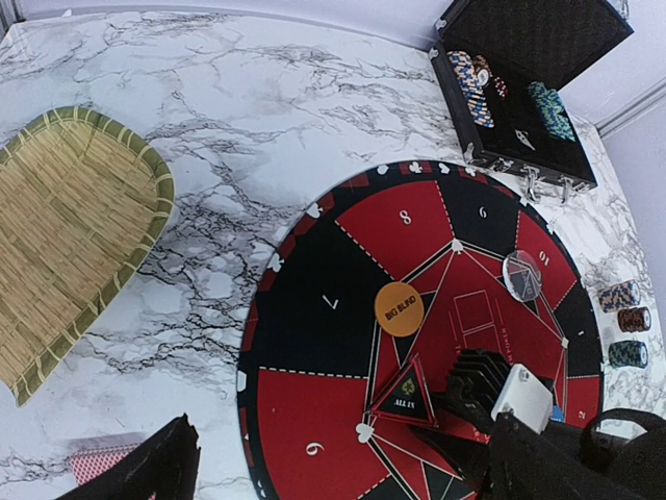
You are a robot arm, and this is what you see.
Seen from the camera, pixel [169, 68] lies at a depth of 29.9 cm.
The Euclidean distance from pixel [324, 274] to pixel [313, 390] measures 9.4 cm.
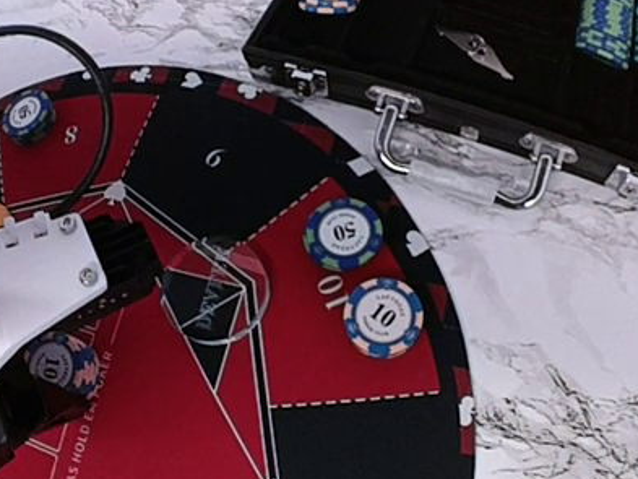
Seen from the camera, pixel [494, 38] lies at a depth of 36.0 cm.
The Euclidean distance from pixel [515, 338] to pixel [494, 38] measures 20.7 cm.
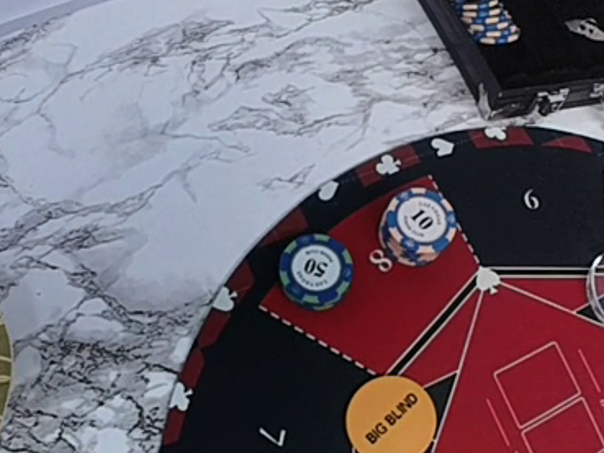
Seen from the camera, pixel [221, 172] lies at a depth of 34.4 cm.
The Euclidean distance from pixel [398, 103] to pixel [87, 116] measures 21.5 cm.
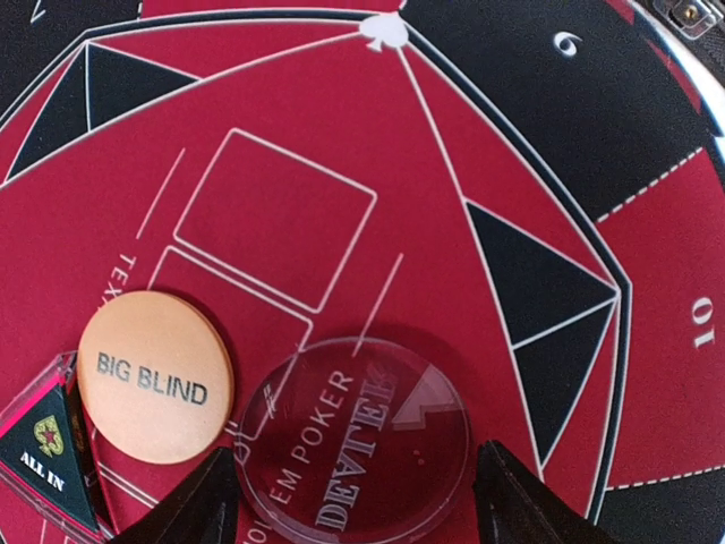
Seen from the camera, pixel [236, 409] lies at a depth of 9.6 cm.
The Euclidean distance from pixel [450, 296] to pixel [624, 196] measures 7.1 cm.
